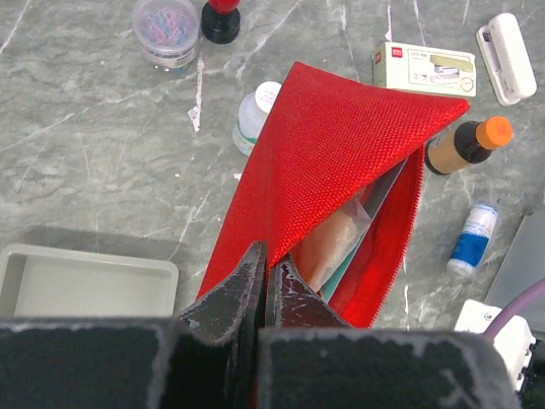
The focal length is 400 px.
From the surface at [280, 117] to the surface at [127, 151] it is 27.0 cm.
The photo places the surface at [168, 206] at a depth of 39.7 cm.
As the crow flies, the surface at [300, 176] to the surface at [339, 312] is 9.0 cm.
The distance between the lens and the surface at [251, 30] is 43.9 cm.
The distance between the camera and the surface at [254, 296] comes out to 9.3 cm.
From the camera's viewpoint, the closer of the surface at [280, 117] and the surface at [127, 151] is the surface at [280, 117].
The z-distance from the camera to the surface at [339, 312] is 19.6 cm.
